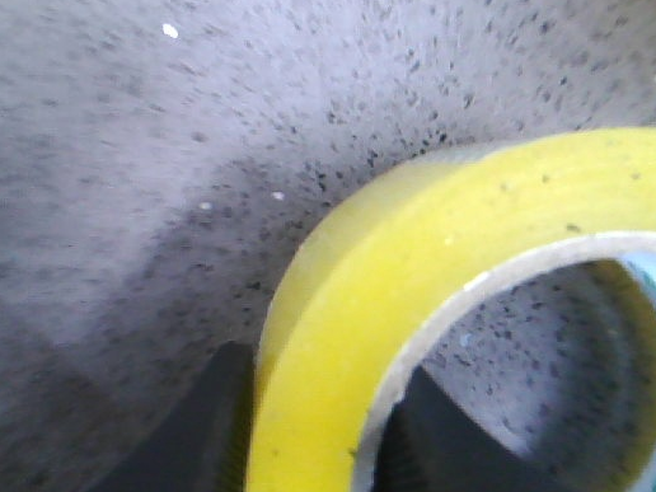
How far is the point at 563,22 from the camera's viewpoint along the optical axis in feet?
0.555

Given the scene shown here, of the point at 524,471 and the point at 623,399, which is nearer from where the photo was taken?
the point at 524,471

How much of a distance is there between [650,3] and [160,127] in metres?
0.140

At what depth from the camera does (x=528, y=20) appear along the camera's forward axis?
0.560ft

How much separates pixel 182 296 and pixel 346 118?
7.0 centimetres

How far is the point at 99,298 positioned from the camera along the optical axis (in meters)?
0.186

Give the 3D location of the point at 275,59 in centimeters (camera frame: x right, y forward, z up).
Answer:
(-1.6, 18.1, 5.5)

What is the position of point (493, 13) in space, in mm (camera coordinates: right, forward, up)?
(46, 172, 65)

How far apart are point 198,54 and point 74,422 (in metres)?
0.113

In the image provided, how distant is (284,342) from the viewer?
0.293 feet

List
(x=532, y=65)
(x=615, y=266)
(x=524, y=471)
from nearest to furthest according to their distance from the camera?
1. (x=524, y=471)
2. (x=615, y=266)
3. (x=532, y=65)

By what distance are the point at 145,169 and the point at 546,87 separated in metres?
0.117

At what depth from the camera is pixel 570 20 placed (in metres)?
0.169

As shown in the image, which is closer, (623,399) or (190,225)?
(623,399)

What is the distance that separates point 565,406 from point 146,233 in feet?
0.414

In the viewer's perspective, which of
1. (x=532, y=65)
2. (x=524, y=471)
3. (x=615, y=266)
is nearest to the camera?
(x=524, y=471)

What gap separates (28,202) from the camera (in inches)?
7.49

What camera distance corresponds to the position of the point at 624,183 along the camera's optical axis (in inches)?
3.25

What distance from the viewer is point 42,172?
7.49 inches

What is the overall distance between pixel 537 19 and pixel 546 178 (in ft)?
0.349

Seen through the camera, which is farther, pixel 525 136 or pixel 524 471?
pixel 525 136

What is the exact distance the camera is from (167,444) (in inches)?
3.06

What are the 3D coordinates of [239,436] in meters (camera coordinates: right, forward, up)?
(-0.013, 0.090, -0.027)
